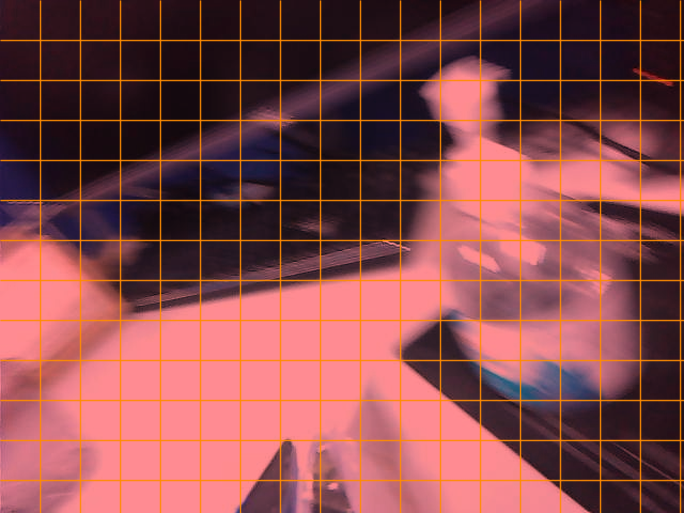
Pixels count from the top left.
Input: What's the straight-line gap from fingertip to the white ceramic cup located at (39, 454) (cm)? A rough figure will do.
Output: Distance is 44 centimeters.
